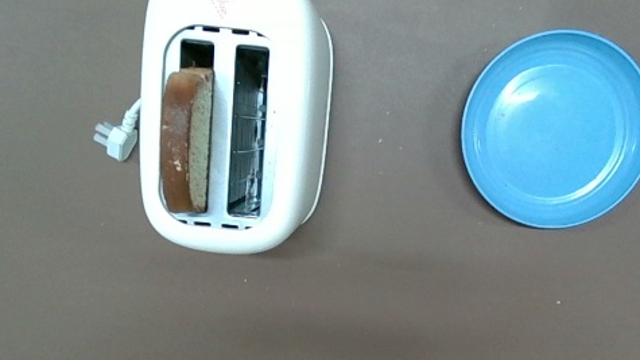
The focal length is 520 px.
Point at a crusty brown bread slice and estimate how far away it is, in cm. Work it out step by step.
Position in the image: (187, 101)
Endpoints: (181, 212), (189, 67)
Apparent span = √((189 - 181)² + (212 - 67)²) = 145 px
Actual span ≈ 10.1 cm
Distance = focal length · actual span / apparent span = 520 · 10.1 / 145 = 36.2 cm
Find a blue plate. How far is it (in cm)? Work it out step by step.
Position in the image: (558, 124)
Endpoints: (559, 31), (559, 227)
Apparent span = 227 - 31 = 196 px
Actual span ≈ 19.7 cm
Distance = focal length · actual span / apparent span = 520 · 19.7 / 196 = 52.3 cm
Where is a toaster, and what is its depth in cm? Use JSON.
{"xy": [239, 45], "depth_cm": 38.8}
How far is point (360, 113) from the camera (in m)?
0.550
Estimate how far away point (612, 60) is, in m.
0.521
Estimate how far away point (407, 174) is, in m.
0.562
